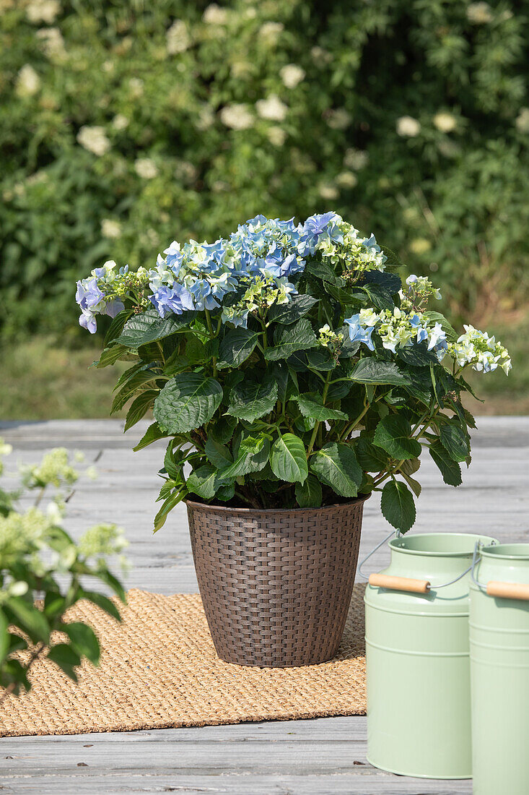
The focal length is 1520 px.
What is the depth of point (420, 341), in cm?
246.5
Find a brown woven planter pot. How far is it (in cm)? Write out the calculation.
Pixel: (276, 579)
Opposite edges: (196, 570), (352, 587)
Apparent span = sqrt((352 - 196)^2 + (587 - 570)^2) = 157 px
Physical span ≈ 25.9 cm
Distance = focal length * physical span / apparent span = 1520 * 25.9 / 157 = 250.8 cm
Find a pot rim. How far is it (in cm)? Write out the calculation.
Pixel: (273, 509)
Opposite edges: (187, 505), (368, 499)
Apparent span = sqrt((368 - 187)^2 + (505 - 499)^2) = 181 px
Physical span ≈ 29.8 cm
Distance = focal length * physical span / apparent span = 1520 * 29.8 / 181 = 250.3 cm
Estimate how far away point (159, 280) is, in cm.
240.0
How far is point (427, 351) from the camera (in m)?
2.478
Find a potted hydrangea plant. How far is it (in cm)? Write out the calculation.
Pixel: (286, 413)
Opposite edges: (274, 222), (302, 660)
Apparent span = sqrt((302 - 274)^2 + (660 - 222)^2) = 439 px
Physical span ≈ 71.9 cm
Distance = focal length * physical span / apparent span = 1520 * 71.9 / 439 = 248.9 cm
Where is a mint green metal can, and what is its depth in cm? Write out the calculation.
Pixel: (421, 657)
Opposite edges: (417, 776), (426, 535)
Apparent span = sqrt((426 - 417)^2 + (776 - 535)^2) = 241 px
Physical span ≈ 33.8 cm
Distance = focal length * physical span / apparent span = 1520 * 33.8 / 241 = 213.2 cm
